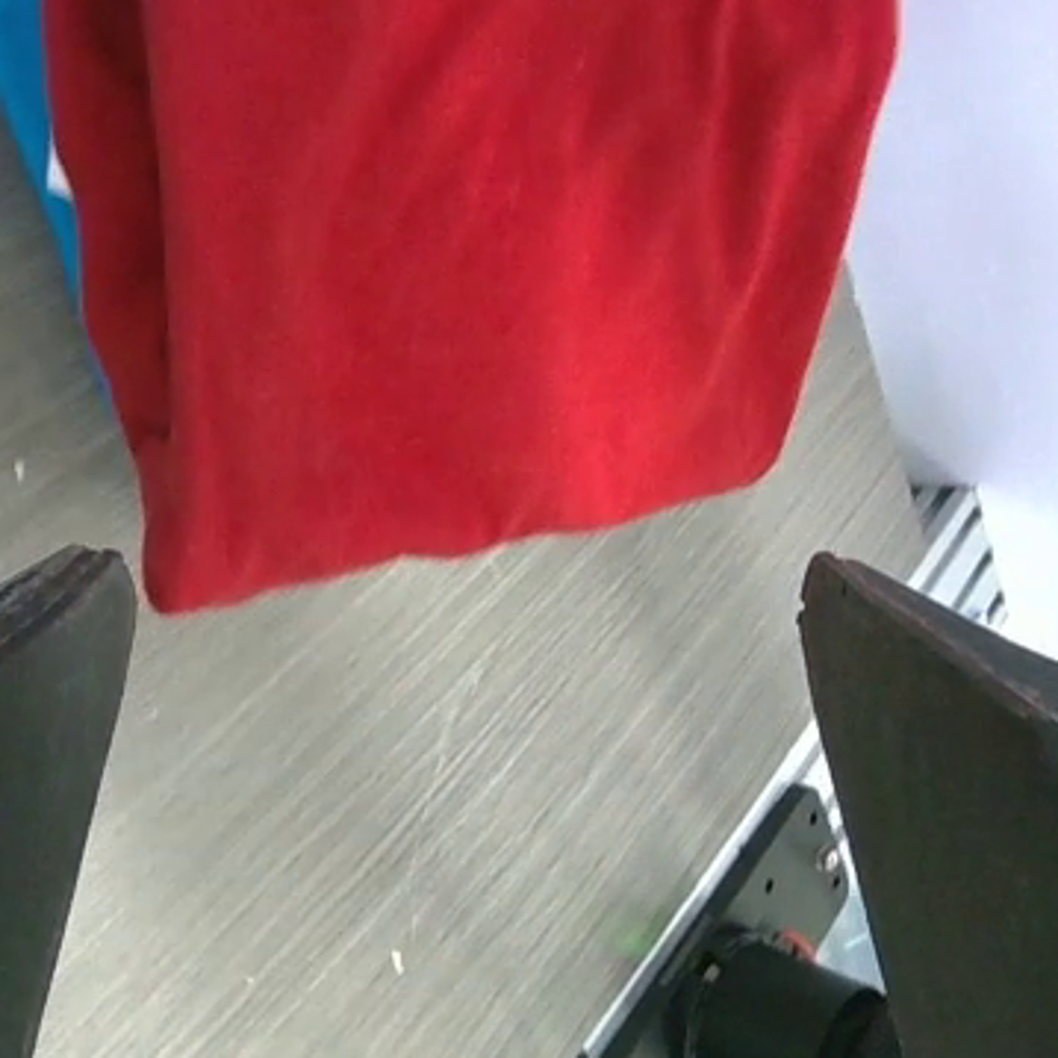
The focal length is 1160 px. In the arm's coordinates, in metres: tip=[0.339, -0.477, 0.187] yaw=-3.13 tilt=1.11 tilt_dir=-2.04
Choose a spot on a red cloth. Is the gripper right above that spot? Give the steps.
Red cloth: at (473, 39)
Going straight down, the gripper lands at: (154, 544)
Error right in the picture: about 0.071 m
Error up in the picture: about 0.109 m
Picture right, in the arm's axes = (cos(yaw), sin(yaw)) = (cos(-3.13), sin(-3.13)) = (-1.000, -0.012)
Picture up, in the arm's axes = (-sin(yaw), cos(yaw)) = (0.012, -1.000)
Move = error right * picture right + error up * picture up = 0.071 * (-1.000, -0.012) + 0.109 * (0.012, -1.000) = (-0.070, -0.110) m
Goal = tip + move = (0.339, -0.477) + (-0.070, -0.110) = (0.269, -0.587) m
Length of the move = sqrt((-0.070)^2 + (-0.110)^2) = 0.130 m
Lined up (within 0.02 m)? 0.130 >= 0.02, so no
